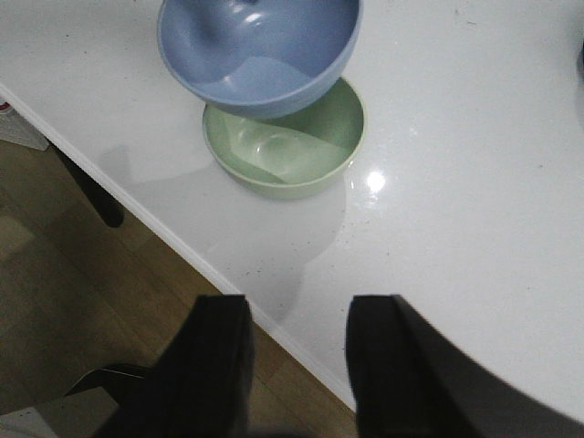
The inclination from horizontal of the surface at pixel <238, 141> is 48 degrees.
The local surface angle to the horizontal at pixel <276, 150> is 8 degrees.
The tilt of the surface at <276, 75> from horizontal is 15 degrees.
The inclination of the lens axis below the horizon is 63 degrees.
